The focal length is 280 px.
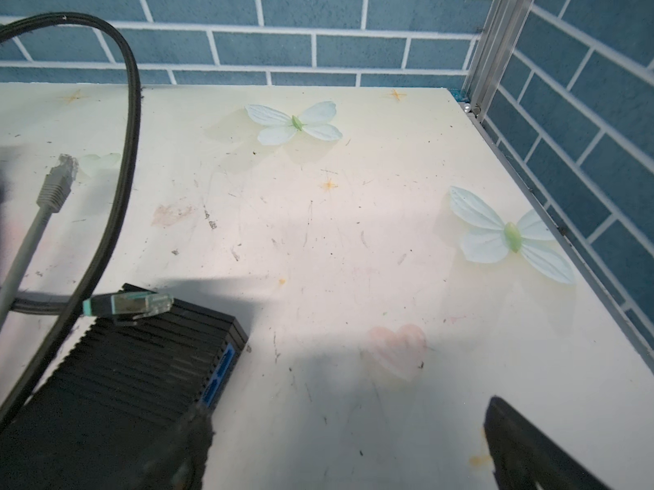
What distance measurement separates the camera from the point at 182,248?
208 mm

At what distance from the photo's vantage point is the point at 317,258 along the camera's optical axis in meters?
0.204

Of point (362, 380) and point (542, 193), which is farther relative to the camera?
point (542, 193)

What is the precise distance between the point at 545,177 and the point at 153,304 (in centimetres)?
39.4

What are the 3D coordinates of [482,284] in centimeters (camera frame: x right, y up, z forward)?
(11.3, -2.7, 19.3)

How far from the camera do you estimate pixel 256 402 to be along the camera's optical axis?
146 millimetres

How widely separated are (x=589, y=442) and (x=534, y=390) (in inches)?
1.24

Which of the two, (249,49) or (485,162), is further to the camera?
(249,49)

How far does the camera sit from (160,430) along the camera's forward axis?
0.115m

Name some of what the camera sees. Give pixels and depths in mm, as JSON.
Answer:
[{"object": "teal plug", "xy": [132, 305], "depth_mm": 126}]

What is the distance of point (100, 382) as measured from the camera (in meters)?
0.127

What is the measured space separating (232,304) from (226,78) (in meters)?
0.333

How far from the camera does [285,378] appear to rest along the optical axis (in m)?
0.153

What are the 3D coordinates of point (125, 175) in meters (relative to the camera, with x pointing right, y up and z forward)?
(-0.114, 0.037, 0.166)

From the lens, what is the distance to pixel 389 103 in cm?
35.2

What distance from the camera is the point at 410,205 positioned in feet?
0.791

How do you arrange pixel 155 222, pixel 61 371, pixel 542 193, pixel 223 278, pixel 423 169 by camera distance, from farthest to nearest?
pixel 542 193 → pixel 423 169 → pixel 155 222 → pixel 223 278 → pixel 61 371

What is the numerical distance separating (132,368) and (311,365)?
86 mm
